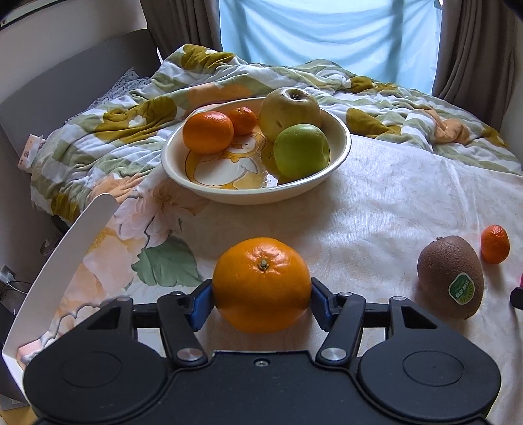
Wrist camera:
Q: Not the length, the width: how wide is the small orange fruit at 262,286? Write numbers in words.
A: Five centimetres.
Q: Compare the depth of the green fruit at 302,152 and the brown fruit at 449,266. Which is farther?
A: The green fruit.
Q: At what distance from the camera does the small orange fruit at 262,286 appear? Write numbers in words.
A: Eleven centimetres.
